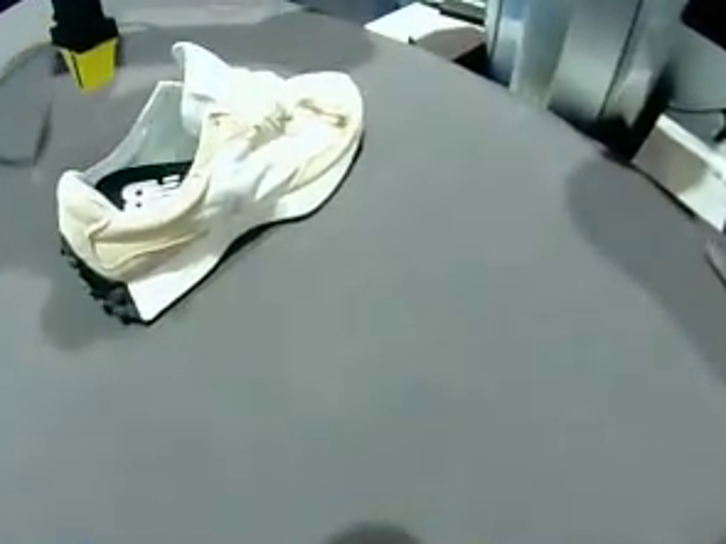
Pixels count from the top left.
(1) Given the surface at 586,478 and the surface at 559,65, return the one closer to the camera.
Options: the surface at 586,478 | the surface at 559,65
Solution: the surface at 586,478
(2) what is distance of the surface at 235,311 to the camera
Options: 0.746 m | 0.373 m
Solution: 0.373 m
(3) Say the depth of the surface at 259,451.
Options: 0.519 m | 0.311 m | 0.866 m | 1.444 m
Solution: 0.311 m
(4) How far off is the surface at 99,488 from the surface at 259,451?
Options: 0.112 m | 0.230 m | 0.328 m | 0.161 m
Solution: 0.112 m
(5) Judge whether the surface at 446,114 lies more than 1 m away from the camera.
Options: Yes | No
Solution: No
